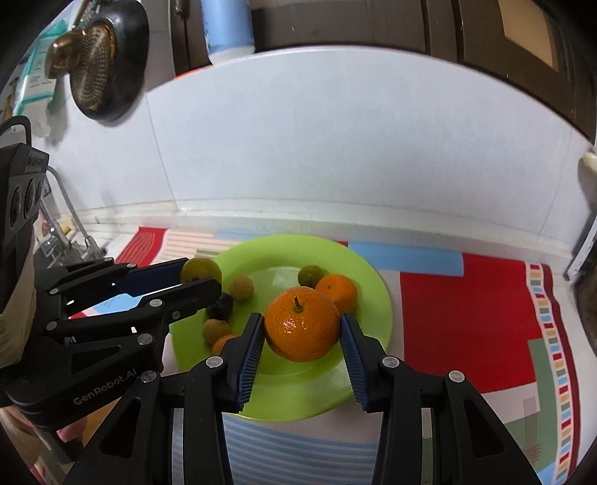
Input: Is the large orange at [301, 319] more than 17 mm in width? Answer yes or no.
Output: Yes
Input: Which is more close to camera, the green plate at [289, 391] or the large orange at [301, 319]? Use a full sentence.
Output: Comparing how far the green plate at [289, 391] and the large orange at [301, 319] are from the camera, the nearer is the large orange.
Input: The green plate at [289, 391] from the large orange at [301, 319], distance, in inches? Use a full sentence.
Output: The vector from the green plate at [289, 391] to the large orange at [301, 319] has a length of 3.8 in.
